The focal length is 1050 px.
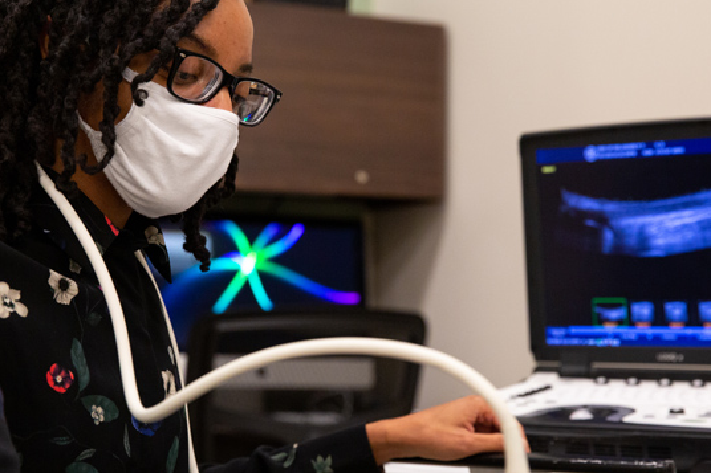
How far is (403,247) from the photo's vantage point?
2.86 m

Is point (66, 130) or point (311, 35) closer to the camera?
point (66, 130)

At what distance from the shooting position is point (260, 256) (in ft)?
8.85

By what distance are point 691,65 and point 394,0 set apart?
1015mm

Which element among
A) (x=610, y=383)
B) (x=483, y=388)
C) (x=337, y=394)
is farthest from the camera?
(x=337, y=394)

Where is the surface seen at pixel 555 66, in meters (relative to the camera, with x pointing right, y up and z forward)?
(0.45, 0.38, 2.40)

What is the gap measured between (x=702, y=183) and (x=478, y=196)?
1.18 meters

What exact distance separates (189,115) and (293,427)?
1.17 metres

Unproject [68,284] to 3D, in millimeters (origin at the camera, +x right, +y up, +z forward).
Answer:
(-228, -38, 829)

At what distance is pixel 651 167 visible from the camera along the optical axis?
146 centimetres

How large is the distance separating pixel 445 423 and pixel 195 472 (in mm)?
224

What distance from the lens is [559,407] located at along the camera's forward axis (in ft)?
4.17

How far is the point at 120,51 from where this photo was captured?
833mm

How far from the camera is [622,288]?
1483 mm

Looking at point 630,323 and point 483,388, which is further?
point 630,323

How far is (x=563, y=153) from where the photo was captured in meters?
1.52

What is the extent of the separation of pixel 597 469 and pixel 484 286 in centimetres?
151

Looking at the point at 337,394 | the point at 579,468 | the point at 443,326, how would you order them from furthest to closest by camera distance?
the point at 443,326
the point at 337,394
the point at 579,468

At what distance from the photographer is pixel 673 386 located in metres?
1.39

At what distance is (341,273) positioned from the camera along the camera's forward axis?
283cm

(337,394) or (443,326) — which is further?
(443,326)

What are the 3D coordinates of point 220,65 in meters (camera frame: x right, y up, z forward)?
(-0.11, 0.14, 0.89)

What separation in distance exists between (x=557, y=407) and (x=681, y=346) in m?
0.26
